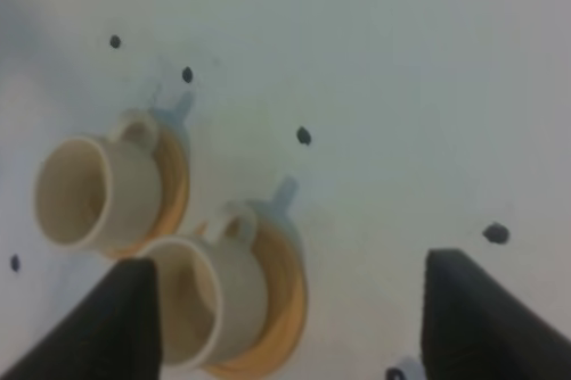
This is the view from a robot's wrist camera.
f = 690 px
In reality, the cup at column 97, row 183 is 0.060 m wide.
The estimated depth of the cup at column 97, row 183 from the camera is 0.367 m.
